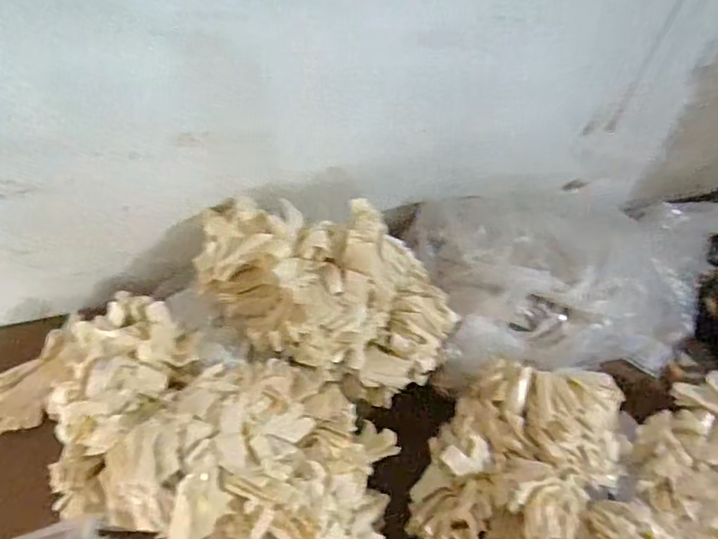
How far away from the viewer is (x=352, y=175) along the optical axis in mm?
817

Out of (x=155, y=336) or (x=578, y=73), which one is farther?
(x=578, y=73)

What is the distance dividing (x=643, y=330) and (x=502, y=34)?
1.507 feet

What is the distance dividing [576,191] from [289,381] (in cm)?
56.4

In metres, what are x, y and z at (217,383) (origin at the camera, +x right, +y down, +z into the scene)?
(-0.160, 0.129, 0.636)

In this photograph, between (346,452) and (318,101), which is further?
(318,101)

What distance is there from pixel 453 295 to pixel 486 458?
218 millimetres

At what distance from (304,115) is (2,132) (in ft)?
1.135

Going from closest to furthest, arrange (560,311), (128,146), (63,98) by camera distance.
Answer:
(63,98)
(128,146)
(560,311)

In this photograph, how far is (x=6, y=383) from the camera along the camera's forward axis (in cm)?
71.7

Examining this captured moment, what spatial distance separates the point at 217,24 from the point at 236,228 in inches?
9.49

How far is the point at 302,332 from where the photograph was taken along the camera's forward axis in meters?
0.671

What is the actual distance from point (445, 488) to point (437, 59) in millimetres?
557

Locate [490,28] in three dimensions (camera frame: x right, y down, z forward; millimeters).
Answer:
(174, -320, 750)

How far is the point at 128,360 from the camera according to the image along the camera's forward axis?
2.095ft

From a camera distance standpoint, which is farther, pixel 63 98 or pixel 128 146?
pixel 128 146

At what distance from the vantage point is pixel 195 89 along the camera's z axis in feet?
2.236

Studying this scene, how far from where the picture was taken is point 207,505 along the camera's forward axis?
1.724 ft

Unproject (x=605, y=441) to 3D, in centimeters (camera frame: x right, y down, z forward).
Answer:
(30.9, 21.5, 70.6)

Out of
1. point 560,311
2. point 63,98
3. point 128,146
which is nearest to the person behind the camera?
point 63,98

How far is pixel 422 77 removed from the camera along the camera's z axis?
0.780 meters

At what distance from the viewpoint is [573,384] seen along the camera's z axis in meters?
0.700

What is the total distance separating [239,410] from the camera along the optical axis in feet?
1.945
